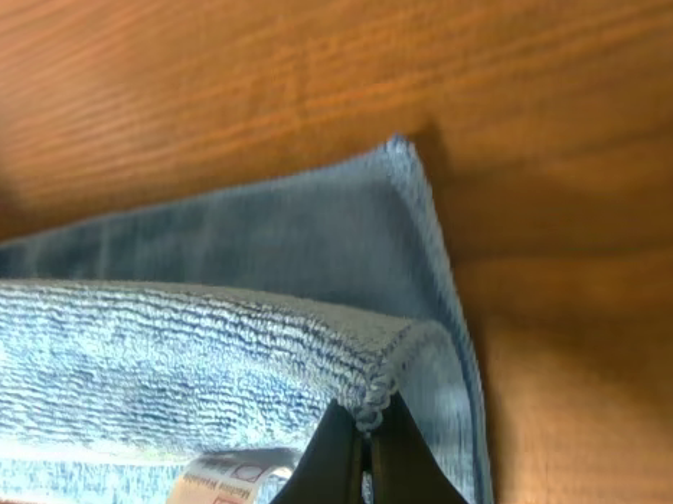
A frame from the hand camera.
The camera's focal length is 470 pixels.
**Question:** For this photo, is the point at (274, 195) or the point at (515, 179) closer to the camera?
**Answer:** the point at (515, 179)

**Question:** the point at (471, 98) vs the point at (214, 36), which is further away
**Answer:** the point at (214, 36)

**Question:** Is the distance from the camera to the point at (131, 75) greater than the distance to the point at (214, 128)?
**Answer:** yes

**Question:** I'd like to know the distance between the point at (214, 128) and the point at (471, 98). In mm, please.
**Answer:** 107 millimetres

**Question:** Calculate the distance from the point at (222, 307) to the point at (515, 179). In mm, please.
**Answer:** 93 millimetres

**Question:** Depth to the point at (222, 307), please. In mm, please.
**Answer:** 131 millimetres

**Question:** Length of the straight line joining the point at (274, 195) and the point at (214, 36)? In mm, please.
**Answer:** 83 millimetres

